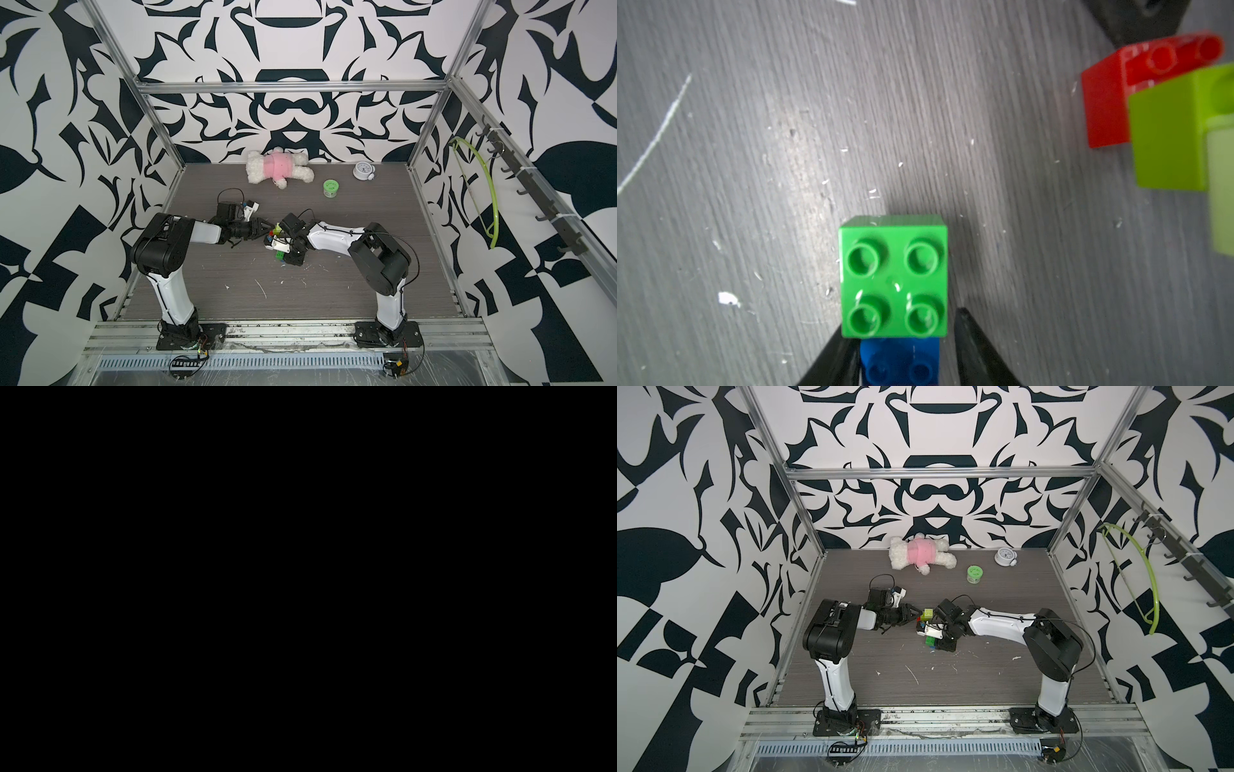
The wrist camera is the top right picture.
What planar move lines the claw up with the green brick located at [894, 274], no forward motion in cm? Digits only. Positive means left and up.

[+0.7, +3.8]

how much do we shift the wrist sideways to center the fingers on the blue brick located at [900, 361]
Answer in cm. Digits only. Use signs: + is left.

+0.6

